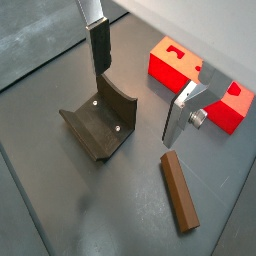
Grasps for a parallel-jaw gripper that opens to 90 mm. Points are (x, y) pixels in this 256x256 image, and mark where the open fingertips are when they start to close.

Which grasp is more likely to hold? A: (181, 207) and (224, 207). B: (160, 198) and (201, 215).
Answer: B

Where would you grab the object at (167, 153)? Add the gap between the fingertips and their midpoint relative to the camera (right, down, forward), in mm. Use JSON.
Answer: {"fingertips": [[155, 196], [198, 196]], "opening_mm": 76, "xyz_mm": [91, 91, 273]}

